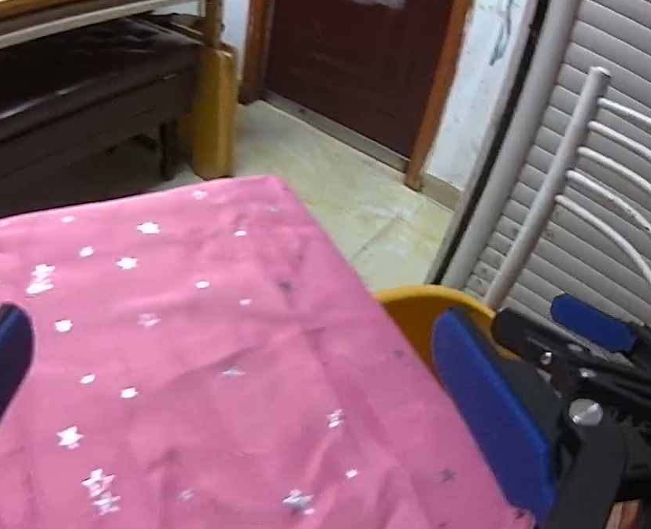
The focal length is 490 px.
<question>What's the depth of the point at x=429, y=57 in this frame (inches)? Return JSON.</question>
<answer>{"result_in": 60.7}</answer>
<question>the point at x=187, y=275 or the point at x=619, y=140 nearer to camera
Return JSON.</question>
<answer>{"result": "point at x=187, y=275"}</answer>
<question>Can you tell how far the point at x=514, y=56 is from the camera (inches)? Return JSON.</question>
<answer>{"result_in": 30.5}</answer>
